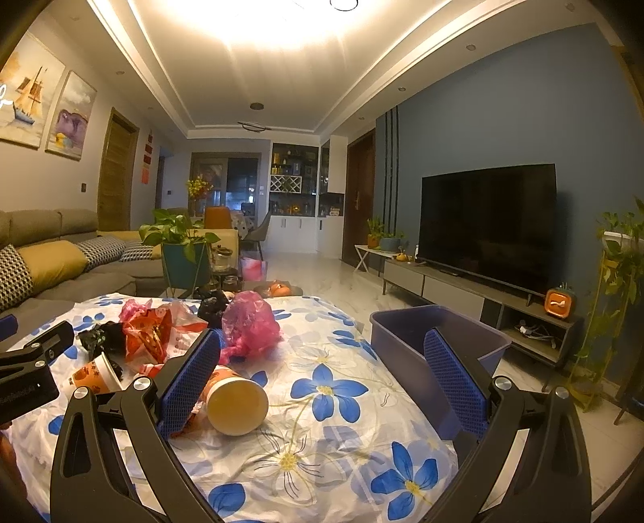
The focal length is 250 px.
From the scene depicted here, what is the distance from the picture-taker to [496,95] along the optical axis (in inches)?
51.90

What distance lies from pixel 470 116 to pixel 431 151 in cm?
67.0

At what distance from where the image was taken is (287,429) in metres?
0.24

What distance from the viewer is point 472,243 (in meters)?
1.71

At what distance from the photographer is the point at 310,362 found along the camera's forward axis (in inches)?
13.95

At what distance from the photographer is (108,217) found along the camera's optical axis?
228.8cm

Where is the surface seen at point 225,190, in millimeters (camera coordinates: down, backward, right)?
(-1543, -4819, -2019)

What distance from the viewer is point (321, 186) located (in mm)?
5015

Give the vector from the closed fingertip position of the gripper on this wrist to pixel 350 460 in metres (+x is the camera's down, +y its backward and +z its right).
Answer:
(0.170, -0.073, 0.030)

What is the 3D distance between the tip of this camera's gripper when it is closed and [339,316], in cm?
45.3

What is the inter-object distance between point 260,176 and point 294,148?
937 millimetres

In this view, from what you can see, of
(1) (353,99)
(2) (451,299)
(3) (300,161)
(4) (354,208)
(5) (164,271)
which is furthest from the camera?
(3) (300,161)

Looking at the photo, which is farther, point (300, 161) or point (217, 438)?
point (300, 161)

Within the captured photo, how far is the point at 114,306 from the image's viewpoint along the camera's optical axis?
1.470ft

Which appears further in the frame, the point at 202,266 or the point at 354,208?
the point at 354,208

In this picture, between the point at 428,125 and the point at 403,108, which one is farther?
the point at 403,108

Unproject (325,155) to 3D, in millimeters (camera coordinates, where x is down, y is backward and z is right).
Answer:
(-2245, -4792, 87)

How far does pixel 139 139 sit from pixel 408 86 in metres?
3.85

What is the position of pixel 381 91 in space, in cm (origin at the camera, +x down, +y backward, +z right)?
(-216.4, -250.4, 75.7)

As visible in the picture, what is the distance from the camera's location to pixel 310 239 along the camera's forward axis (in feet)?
17.32

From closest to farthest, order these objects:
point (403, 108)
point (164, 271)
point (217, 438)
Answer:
1. point (217, 438)
2. point (164, 271)
3. point (403, 108)

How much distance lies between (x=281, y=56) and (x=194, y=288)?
2.84 m

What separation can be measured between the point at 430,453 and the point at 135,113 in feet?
13.96

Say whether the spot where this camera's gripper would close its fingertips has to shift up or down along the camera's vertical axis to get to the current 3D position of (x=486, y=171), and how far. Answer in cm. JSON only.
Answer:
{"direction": "up", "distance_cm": 74.2}

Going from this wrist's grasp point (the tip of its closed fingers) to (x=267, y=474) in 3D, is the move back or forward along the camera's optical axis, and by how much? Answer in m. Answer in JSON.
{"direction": "forward", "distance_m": 0.052}

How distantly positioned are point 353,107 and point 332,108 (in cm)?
52.2

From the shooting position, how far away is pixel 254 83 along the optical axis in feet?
8.88
